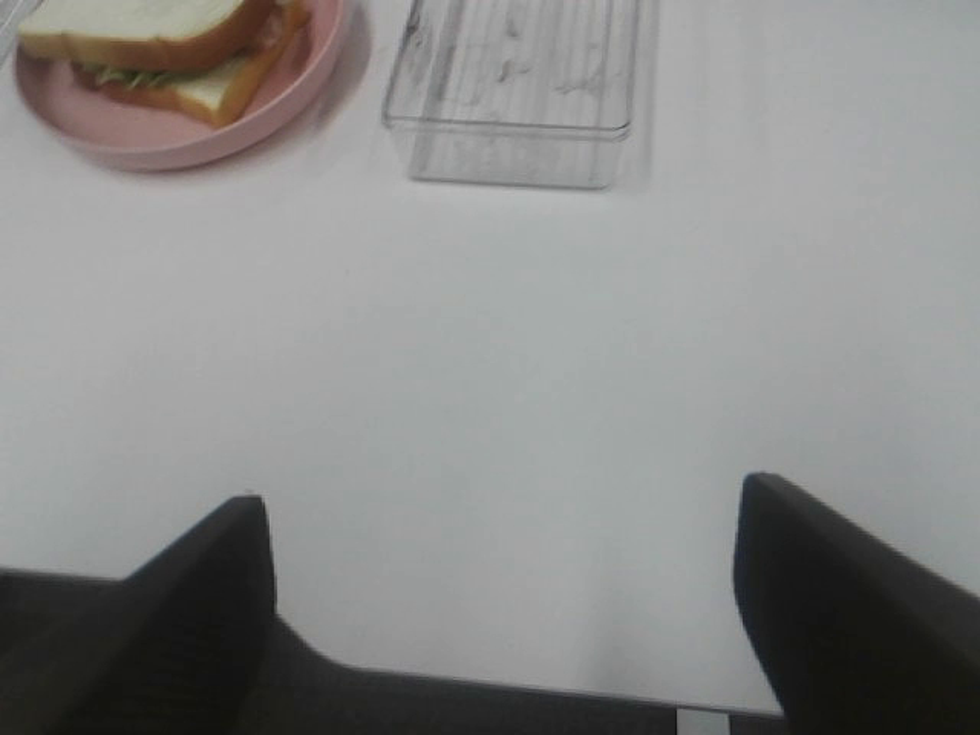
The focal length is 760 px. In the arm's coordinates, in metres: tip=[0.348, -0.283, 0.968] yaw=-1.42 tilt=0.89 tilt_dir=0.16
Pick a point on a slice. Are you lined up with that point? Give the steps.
Slice: at (124, 34)
Spot straight below the gripper: (488, 688)
Gap right in the image ≈ -0.202 m
Gap up in the image ≈ 0.335 m
Image right, in the arm's axes = (cos(yaw), sin(yaw)) = (cos(-1.42), sin(-1.42)) = (0.150, -0.989)
Image up, in the arm's axes = (-sin(yaw), cos(yaw)) = (0.989, 0.150)
Move = gap right × image right + gap up × image up = -0.202 × (0.150, -0.989) + 0.335 × (0.989, 0.150) = (0.301, 0.250) m
New position = tip + move = (0.348, -0.283) + (0.301, 0.250) = (0.649, -0.033) m
Length of the move = √(0.301² + 0.250²) = 0.391 m
Lined up (within 0.02 m)? 0.391 ≥ 0.02, so no
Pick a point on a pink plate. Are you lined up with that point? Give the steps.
Pink plate: at (127, 137)
Spot straight below the gripper: (488, 688)
Gap right in the image ≈ -0.214 m
Gap up in the image ≈ 0.308 m
Image right, in the arm's axes = (cos(yaw), sin(yaw)) = (cos(-1.42), sin(-1.42)) = (0.150, -0.989)
Image up, in the arm's axes = (-sin(yaw), cos(yaw)) = (0.989, 0.150)
Move = gap right × image right + gap up × image up = -0.214 × (0.150, -0.989) + 0.308 × (0.989, 0.150) = (0.273, 0.258) m
New position = tip + move = (0.348, -0.283) + (0.273, 0.258) = (0.621, -0.025) m
Length of the move = √(0.273² + 0.258²) = 0.376 m
Lined up (within 0.02 m)? 0.376 ≥ 0.02, so no
